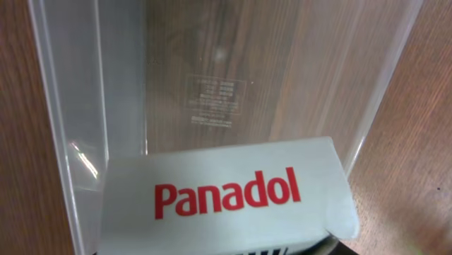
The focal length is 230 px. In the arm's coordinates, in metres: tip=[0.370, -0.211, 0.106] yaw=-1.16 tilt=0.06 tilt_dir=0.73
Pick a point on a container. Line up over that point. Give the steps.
Container: at (176, 75)
Going straight down, the gripper lands at: (228, 116)
Offset right in the image ≈ -0.042 m
Offset up in the image ≈ 0.035 m
Image right, in the arm's axes = (cos(yaw), sin(yaw)) = (cos(-1.16), sin(-1.16)) = (0.399, -0.917)
Image up, in the arm's axes = (-sin(yaw), cos(yaw)) = (0.917, 0.399)
Move = offset right × image right + offset up × image up = -0.042 × (0.399, -0.917) + 0.035 × (0.917, 0.399) = (0.015, 0.052) m
New position = tip + move = (0.370, -0.211) + (0.015, 0.052) = (0.385, -0.159) m
Distance to move = √(0.015² + 0.052²) = 0.054 m
Lined up to begin with (within 0.02 m)? 0.054 ≥ 0.02, so no
